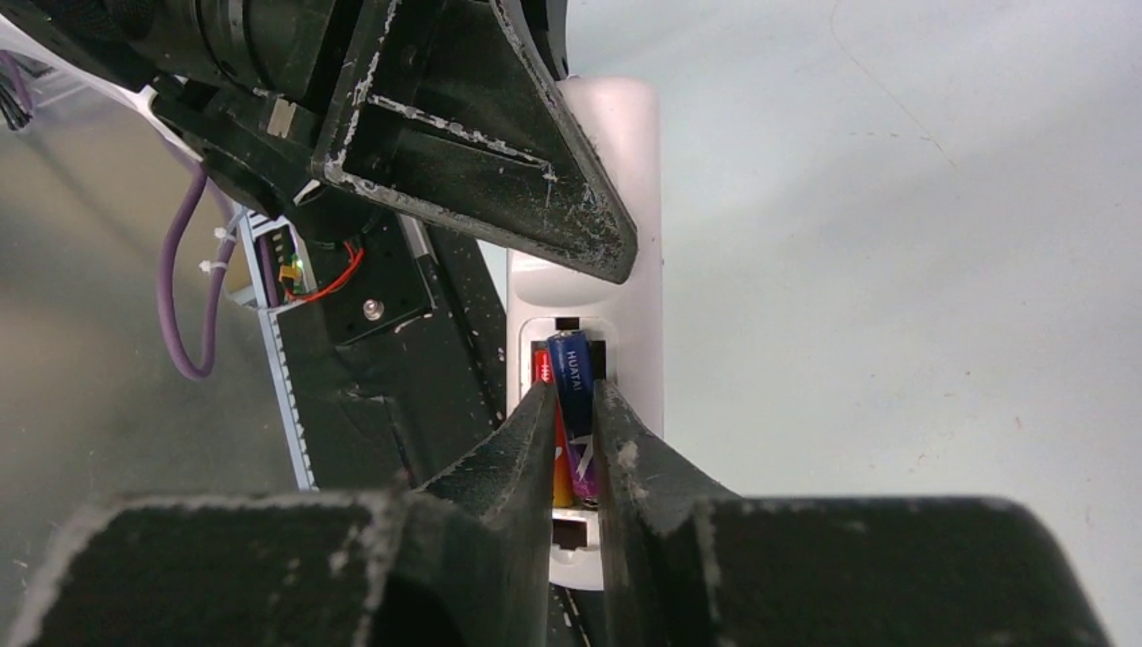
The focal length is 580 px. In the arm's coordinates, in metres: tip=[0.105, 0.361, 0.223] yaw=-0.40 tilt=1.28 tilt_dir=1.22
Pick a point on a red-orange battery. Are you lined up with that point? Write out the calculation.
Red-orange battery: at (540, 360)
Going straight down, the gripper lands at: (632, 489)
Gap right in the picture: about -0.009 m
Gap up in the picture: about 0.009 m
Picture right, in the arm's axes = (cos(yaw), sin(yaw)) = (cos(-0.40), sin(-0.40)) = (0.921, -0.389)
Picture up, in the arm's axes = (-sin(yaw), cos(yaw)) = (0.389, 0.921)
Move = gap right * picture right + gap up * picture up = -0.009 * (0.921, -0.389) + 0.009 * (0.389, 0.921) = (-0.005, 0.012) m
Target = tip + move = (0.105, 0.361) + (-0.005, 0.012) = (0.100, 0.373) m
Distance to move = sqrt((-0.005)^2 + 0.012^2) = 0.013 m
Lined up (within 0.02 m)? 0.013 < 0.02, so yes
